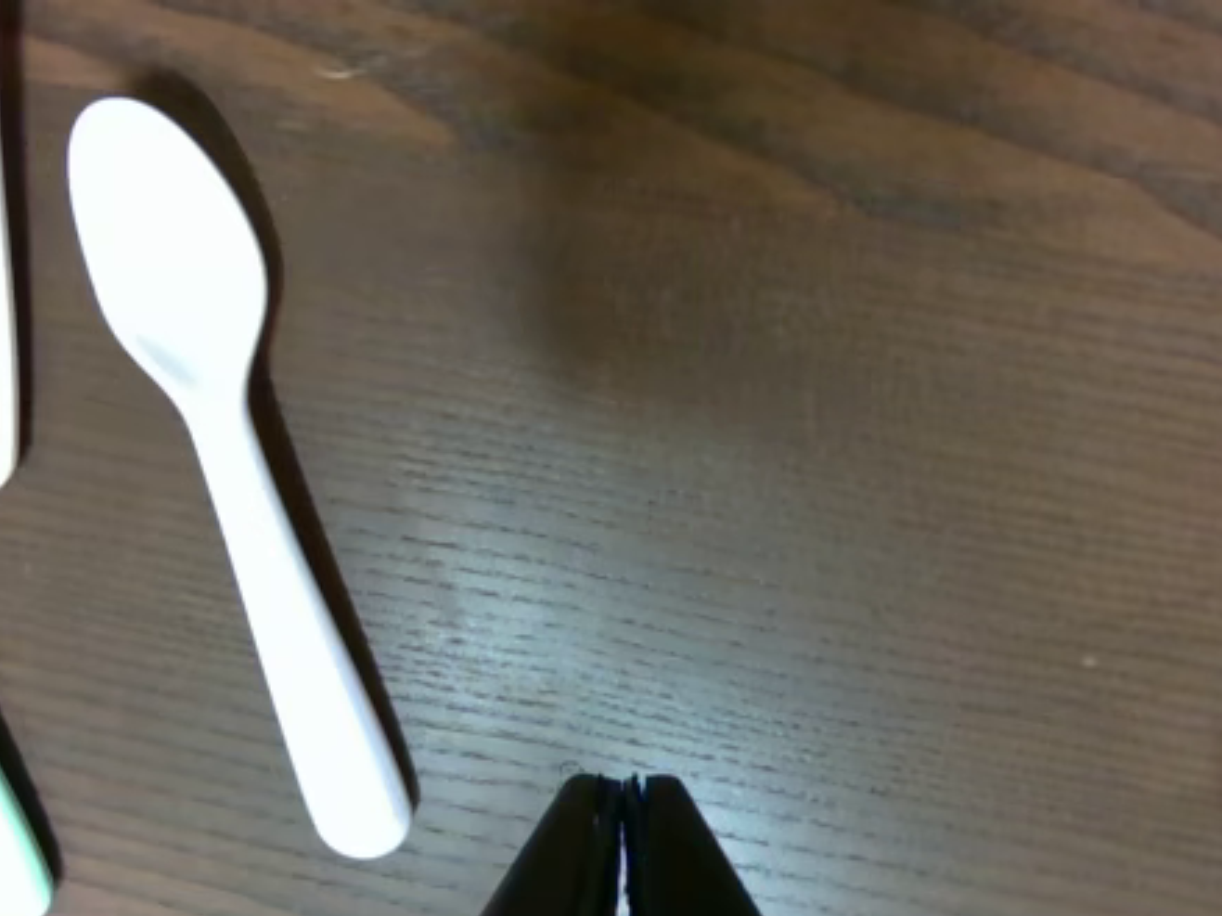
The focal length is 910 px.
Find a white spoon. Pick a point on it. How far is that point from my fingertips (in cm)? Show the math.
Where the fingertips would meet: at (602, 823), depth ≈ 9.5 cm
White spoon: at (173, 260), depth ≈ 17.0 cm
Ahead = object depth - fingertip depth = 17.0 - 9.5 = 7.5 cm
Right of the fingertips ≈ -8.2 cm
Down from the fingertips ≈ -8.0 cm
Total distance = √(ahead² + right² + down²) = √(7.5² + (-8.2)² + (-8.0)²) = 13.7 cm
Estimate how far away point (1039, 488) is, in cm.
18.5
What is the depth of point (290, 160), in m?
0.173
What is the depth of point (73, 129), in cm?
17.2
